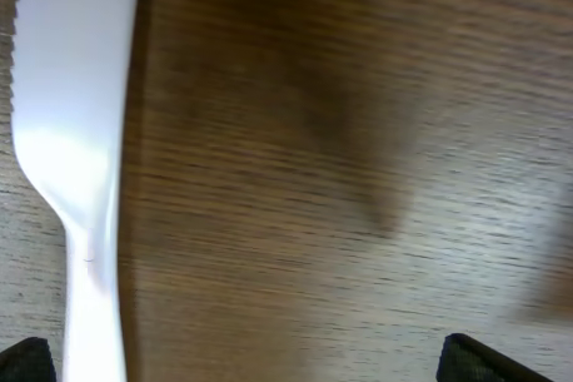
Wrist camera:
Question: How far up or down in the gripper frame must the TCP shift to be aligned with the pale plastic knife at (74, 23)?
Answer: Up 7.1cm.

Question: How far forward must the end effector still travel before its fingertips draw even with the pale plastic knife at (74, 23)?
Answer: Around 0.9cm.

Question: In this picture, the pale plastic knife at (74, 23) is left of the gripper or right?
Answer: Left.

